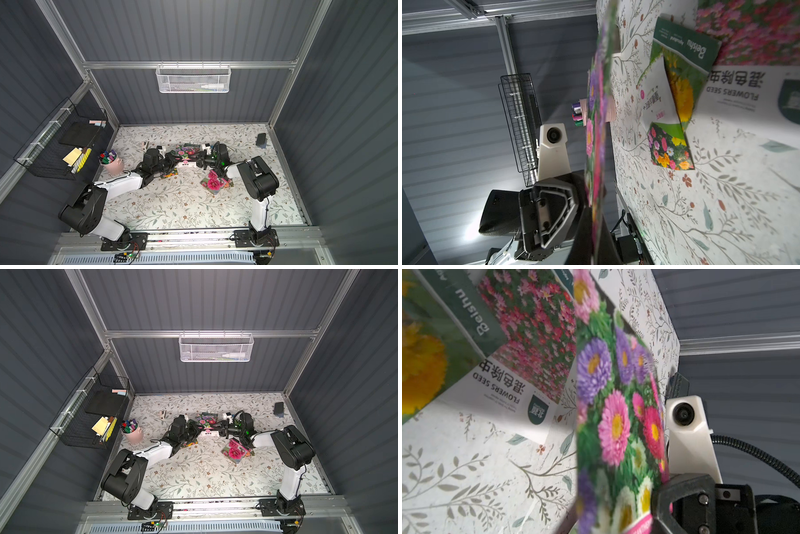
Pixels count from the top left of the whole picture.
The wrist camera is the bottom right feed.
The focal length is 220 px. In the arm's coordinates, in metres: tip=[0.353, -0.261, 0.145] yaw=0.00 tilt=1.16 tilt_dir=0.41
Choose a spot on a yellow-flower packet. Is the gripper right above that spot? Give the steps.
Yellow-flower packet: pixel (409, 361)
Going straight down, the gripper lands at: (452, 482)
Error right in the picture ≈ -0.019 m
Error up in the picture ≈ 0.074 m
Picture right, in the arm's axes = (cos(yaw), sin(yaw)) = (cos(0.00), sin(0.00)) = (1.000, 0.000)
Picture up, in the arm's axes = (-sin(yaw), cos(yaw)) = (0.000, 1.000)
Move = error right × picture right + error up × picture up = -0.019 × (1.000, 0.000) + 0.074 × (0.000, 1.000) = (-0.019, 0.074) m
Target = tip + move = (0.353, -0.261) + (-0.019, 0.074) = (0.334, -0.187) m
Length of the move = √((-0.019)² + 0.074²) = 0.076 m
Lined up (within 0.02 m)? 0.076 ≥ 0.02, so no
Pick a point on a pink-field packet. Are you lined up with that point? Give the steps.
Pink-field packet: pixel (522, 329)
Going straight down, the gripper lands at: (452, 482)
Error right in the picture ≈ 0.060 m
Error up in the picture ≈ 0.109 m
Picture right, in the arm's axes = (cos(yaw), sin(yaw)) = (cos(0.00), sin(0.00)) = (1.000, 0.000)
Picture up, in the arm's axes = (-sin(yaw), cos(yaw)) = (0.000, 1.000)
Move = error right × picture right + error up × picture up = 0.060 × (1.000, 0.000) + 0.109 × (0.000, 1.000) = (0.060, 0.109) m
Target = tip + move = (0.353, -0.261) + (0.060, 0.109) = (0.413, -0.152) m
Length of the move = √(0.060² + 0.109²) = 0.124 m
Lined up (within 0.02 m)? 0.124 ≥ 0.02, so no
